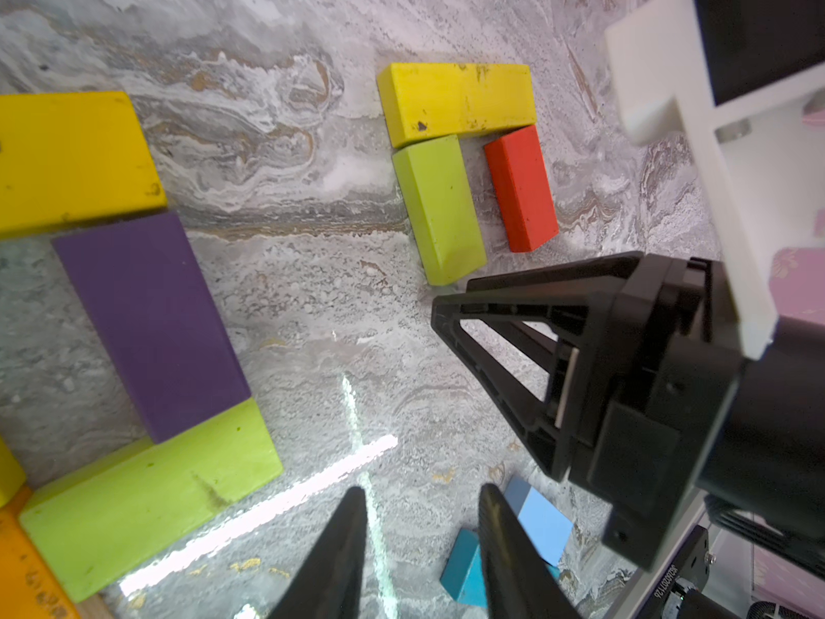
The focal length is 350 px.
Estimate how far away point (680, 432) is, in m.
0.081
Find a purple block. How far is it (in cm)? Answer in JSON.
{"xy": [130, 265], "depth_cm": 9.8}
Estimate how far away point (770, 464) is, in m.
0.088
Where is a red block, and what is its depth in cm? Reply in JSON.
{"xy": [515, 158], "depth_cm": 18.5}
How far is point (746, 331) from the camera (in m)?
0.088
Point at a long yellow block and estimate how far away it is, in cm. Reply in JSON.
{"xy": [40, 162], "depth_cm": 8.8}
